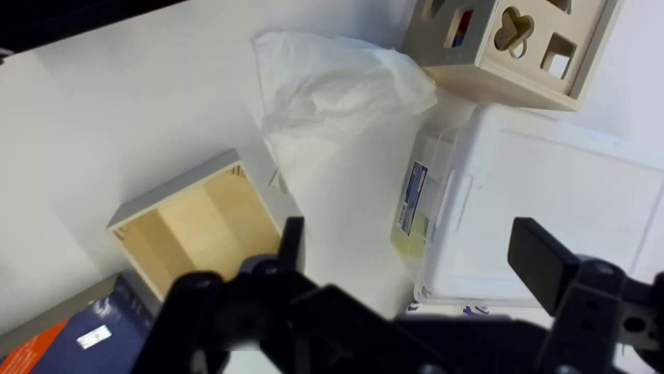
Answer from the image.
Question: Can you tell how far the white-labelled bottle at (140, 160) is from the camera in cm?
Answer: I can't spot any white-labelled bottle.

Question: Give an estimate of the distance between the white lid at (560, 182) and point (591, 78). (Unit: cm)
Answer: 10.9cm

Question: In this picture, how far from the camera is point (545, 151) in cm?
Answer: 39.5cm

